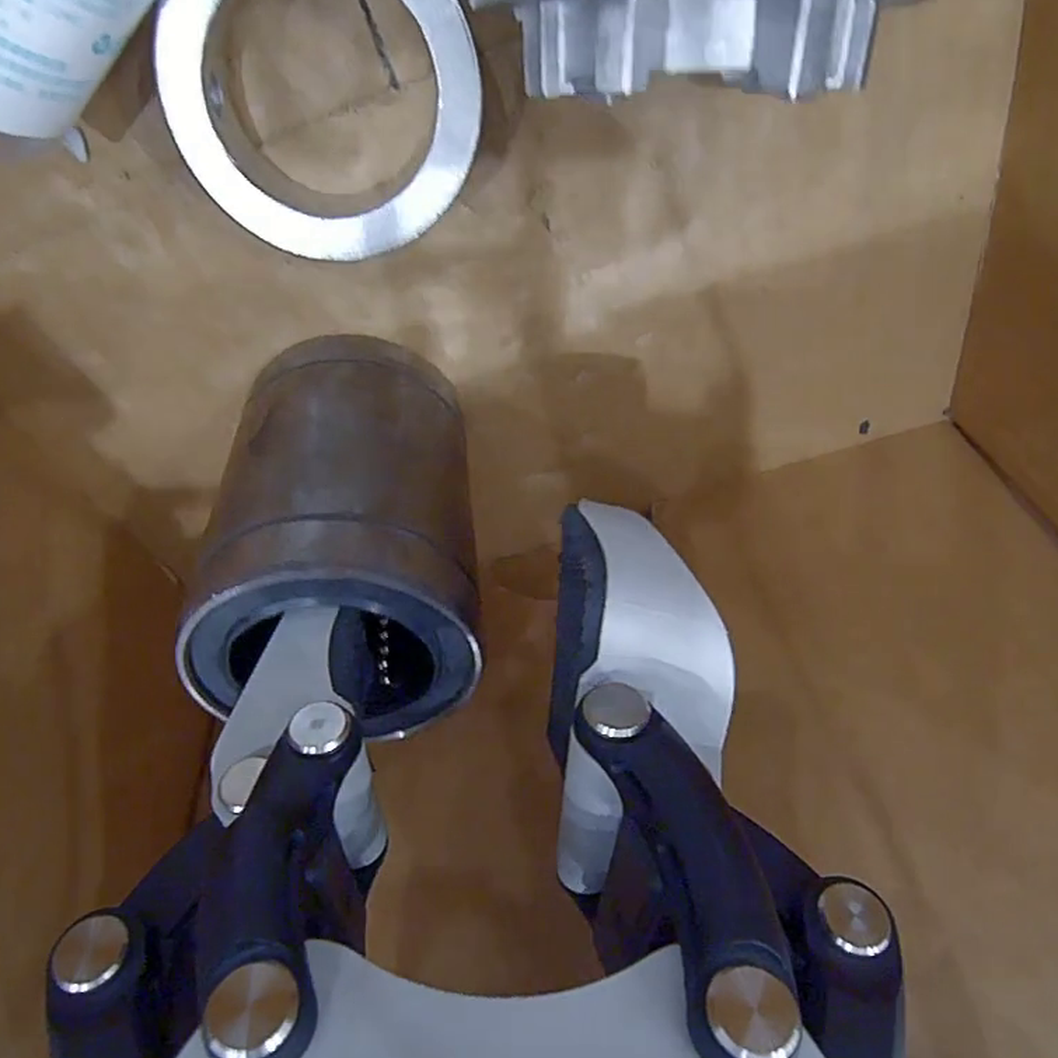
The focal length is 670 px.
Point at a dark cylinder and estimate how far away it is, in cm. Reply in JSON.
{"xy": [345, 499], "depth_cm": 11.7}
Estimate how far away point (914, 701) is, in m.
0.135
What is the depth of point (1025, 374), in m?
0.144
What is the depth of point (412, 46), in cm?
10.6
